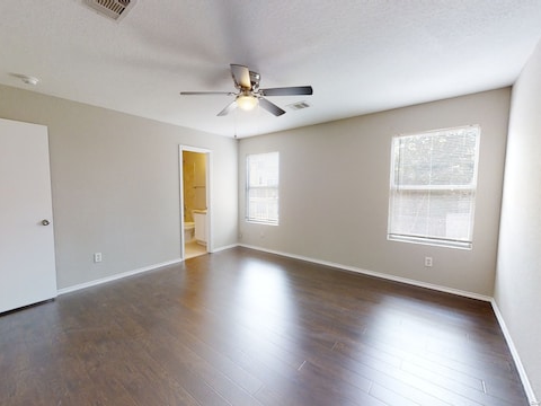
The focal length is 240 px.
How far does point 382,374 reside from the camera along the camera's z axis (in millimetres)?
1813

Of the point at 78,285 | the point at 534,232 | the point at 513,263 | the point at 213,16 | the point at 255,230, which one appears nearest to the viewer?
the point at 213,16

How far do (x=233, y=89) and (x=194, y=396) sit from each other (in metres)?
2.82

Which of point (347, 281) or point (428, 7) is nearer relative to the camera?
point (428, 7)

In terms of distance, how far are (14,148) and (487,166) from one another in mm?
5194

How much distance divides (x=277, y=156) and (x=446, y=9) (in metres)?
3.37

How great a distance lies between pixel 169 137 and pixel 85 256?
2177 mm

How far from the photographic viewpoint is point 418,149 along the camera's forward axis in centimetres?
342

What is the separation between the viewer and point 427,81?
2.66 m

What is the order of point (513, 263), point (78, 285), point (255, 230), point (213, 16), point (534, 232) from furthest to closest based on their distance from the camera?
point (255, 230)
point (78, 285)
point (513, 263)
point (534, 232)
point (213, 16)

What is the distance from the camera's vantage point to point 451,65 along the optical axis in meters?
2.34

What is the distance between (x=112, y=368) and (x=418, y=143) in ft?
13.4

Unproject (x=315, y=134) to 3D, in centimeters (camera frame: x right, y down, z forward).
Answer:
(73, -118, 427)

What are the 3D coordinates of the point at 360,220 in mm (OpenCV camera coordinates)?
(1349, 272, 3895)

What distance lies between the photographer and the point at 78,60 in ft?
6.37

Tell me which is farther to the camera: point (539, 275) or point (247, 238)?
point (247, 238)

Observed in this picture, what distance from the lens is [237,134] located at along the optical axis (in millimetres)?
4931

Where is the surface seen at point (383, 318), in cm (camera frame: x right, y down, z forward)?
(113, 118, 259)

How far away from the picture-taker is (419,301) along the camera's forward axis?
9.78 ft

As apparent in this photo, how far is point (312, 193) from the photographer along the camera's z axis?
4.38 metres

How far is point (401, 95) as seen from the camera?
3.02 m

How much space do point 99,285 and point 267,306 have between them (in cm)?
231

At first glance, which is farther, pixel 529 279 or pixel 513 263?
pixel 513 263
